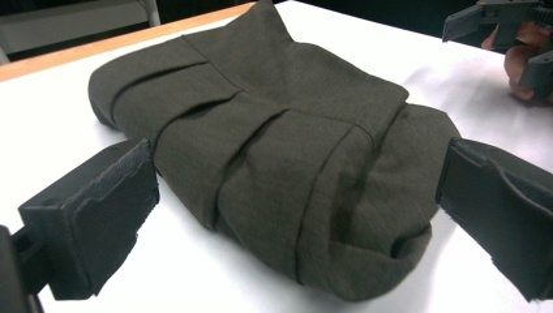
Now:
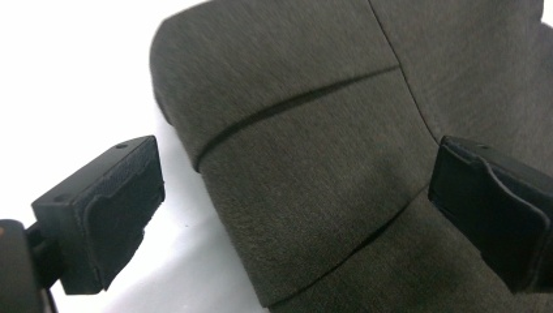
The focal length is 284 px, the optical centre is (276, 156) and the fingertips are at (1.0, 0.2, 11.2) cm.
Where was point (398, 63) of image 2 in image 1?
[207, 61]
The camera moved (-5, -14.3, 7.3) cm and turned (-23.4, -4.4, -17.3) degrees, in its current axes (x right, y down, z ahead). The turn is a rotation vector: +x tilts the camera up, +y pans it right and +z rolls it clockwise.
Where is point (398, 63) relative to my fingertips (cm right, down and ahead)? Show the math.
Match in image 1: (207, 61)
Lens distortion: small
Without the rotation = (207, 61) rotated by (23.4, 4.4, 17.3) degrees = (274, -114)
Disparity in y = -114 - 63 = -177 px
Pixels from centre = -114 - 156 = -270 px
Depth = (focal length * move down - pixels from centre * move ahead) / disparity = (284 * (-14.3) - (-270) * 7.3) / (-177) = (-4061.2 - (-1971)) / (-177) = -2090.2 / (-177) = 11.8 cm
Right of the camera = (x - centre x) * depth / focal length = (398 - 276) * 11.8 / 284 = 5.1 cm
Down from the camera = (y - centre y) * depth / focal length = (63 - 156) * 11.8 / 284 = -3.9 cm
Offset = (right, down, depth) - fingertips = (5.1, -3.9, 11.8) - (1.0, 0.2, 11.2) = (4.1, -4.1, 0.6) cm
Is that point where the fingertips would close? no
